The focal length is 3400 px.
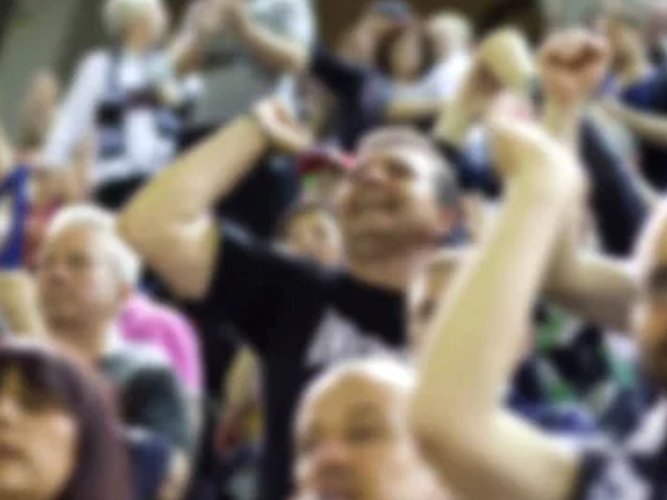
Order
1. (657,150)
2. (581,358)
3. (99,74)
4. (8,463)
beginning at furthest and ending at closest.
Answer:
1. (99,74)
2. (657,150)
3. (581,358)
4. (8,463)

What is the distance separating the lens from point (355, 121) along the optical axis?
890 cm

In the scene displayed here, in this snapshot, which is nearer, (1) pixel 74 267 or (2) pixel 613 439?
(2) pixel 613 439

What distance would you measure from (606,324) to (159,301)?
426 cm

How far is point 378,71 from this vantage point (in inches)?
391

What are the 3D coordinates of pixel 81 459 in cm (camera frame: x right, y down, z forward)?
(-33, 27, 445)

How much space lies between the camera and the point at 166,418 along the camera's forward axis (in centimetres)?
563

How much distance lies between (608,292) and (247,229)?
368 cm

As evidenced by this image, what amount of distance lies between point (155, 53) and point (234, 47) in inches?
59.4

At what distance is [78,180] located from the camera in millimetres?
9294

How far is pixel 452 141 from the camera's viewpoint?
7604mm

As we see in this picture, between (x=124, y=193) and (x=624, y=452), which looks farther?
(x=124, y=193)

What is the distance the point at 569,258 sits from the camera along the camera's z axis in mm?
4391

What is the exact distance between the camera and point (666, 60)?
31.3 feet

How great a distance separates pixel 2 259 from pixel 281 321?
7.19 feet

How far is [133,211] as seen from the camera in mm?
5389

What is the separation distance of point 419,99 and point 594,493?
581cm

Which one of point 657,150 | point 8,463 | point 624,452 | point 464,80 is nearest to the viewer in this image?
point 624,452

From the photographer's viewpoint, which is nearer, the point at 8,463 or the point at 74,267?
the point at 8,463

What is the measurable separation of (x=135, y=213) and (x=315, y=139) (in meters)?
4.41

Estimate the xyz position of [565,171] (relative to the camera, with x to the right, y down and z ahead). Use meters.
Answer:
(0.26, -0.09, 3.83)

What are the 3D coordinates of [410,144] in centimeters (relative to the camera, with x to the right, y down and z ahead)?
(13, -17, 563)

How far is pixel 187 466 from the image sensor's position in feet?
18.1
